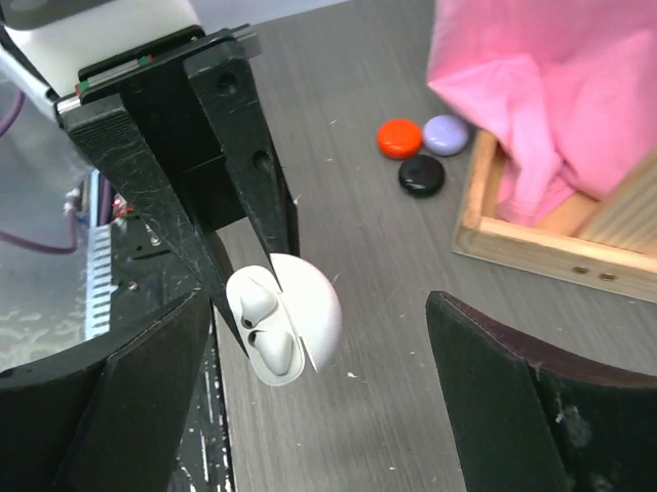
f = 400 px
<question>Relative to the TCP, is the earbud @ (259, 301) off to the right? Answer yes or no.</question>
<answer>No.</answer>
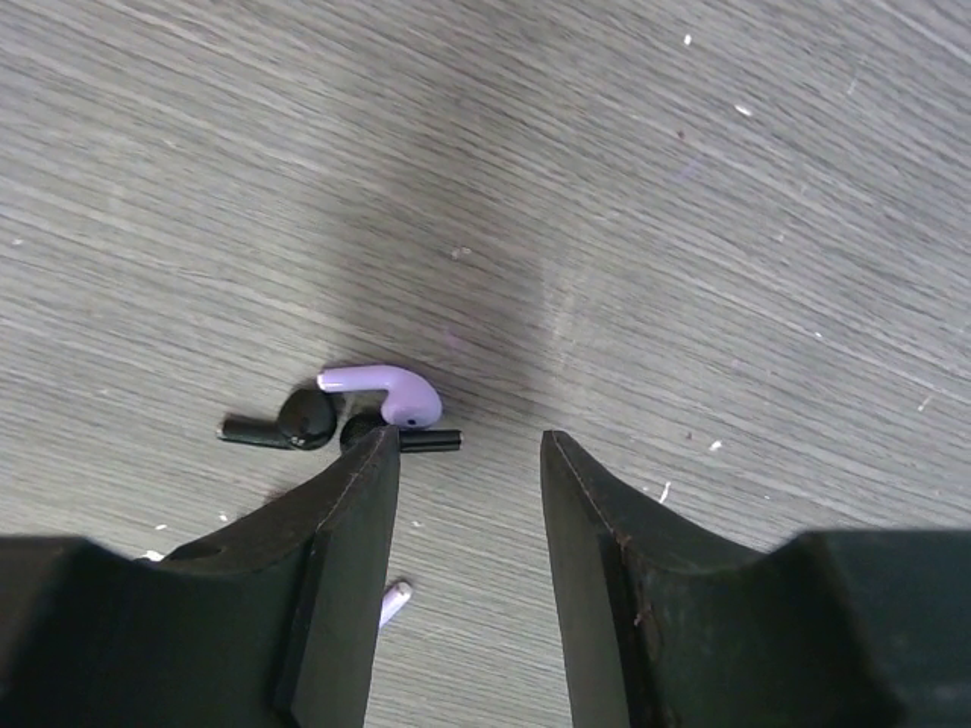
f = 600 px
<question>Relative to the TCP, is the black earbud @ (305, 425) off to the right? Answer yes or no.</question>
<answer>No.</answer>
